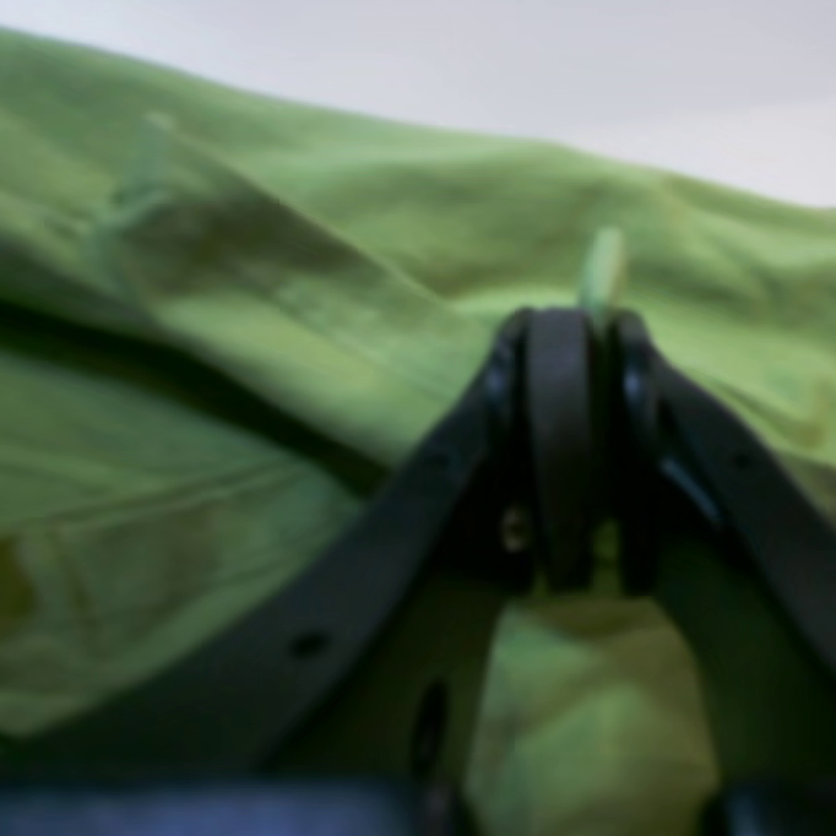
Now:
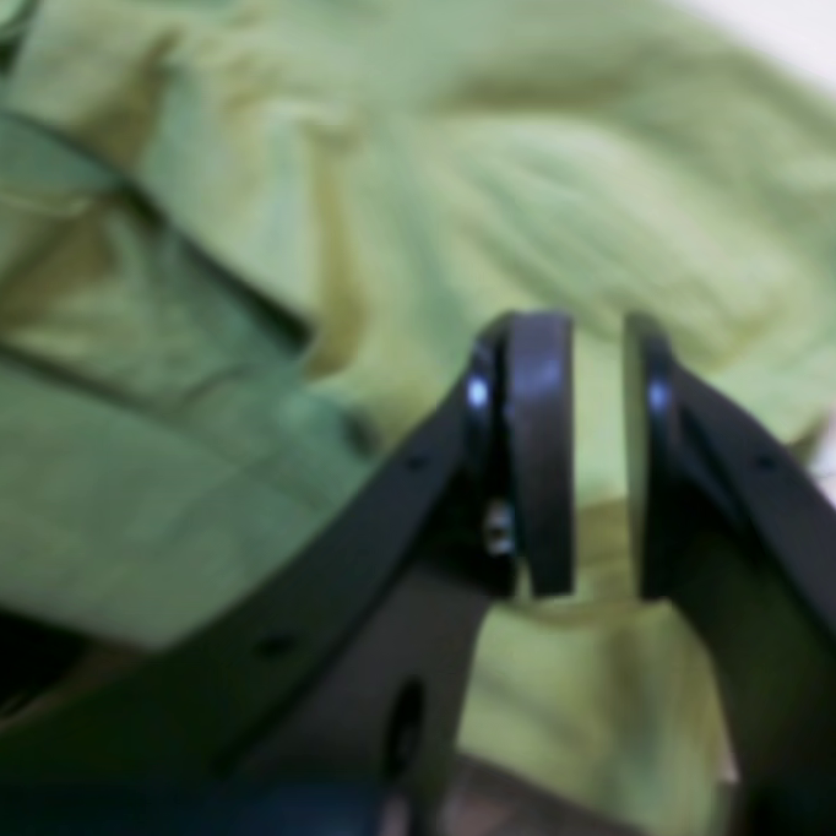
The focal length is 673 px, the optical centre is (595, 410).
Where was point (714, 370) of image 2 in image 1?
hidden
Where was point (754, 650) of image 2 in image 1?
on the gripper
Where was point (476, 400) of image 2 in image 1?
on the gripper
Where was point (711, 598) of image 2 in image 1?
on the gripper
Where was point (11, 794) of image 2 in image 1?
on the gripper
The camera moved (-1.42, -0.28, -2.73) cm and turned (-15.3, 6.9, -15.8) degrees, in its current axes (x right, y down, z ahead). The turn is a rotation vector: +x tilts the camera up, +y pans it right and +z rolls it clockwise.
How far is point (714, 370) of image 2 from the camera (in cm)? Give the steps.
In image 1: hidden, so can't triangulate
Depth ≈ 19.5 cm
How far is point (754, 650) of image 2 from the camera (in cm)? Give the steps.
In image 1: it moves with the camera, so can't triangulate
Depth ≈ 7.5 cm
